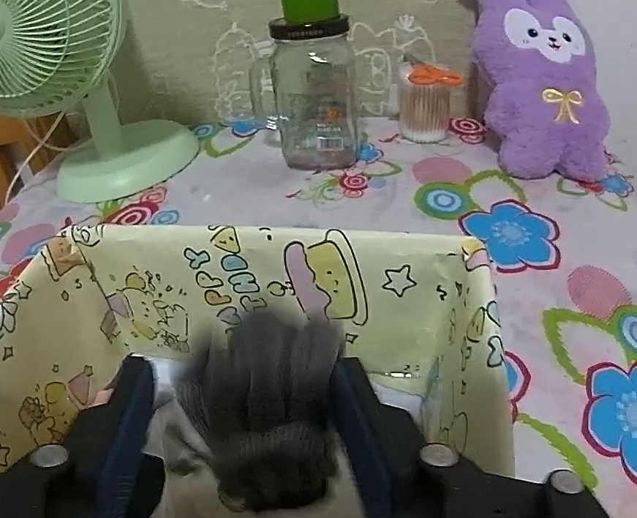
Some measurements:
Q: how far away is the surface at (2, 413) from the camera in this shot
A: about 14.7 centimetres
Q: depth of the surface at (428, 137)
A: about 46.0 centimetres
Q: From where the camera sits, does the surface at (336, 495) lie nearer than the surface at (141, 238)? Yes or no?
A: yes
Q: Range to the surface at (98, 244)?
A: about 19.5 centimetres
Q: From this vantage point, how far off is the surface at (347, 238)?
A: about 17.7 centimetres
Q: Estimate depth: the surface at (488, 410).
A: about 11.8 centimetres
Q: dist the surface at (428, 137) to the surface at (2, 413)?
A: about 44.5 centimetres
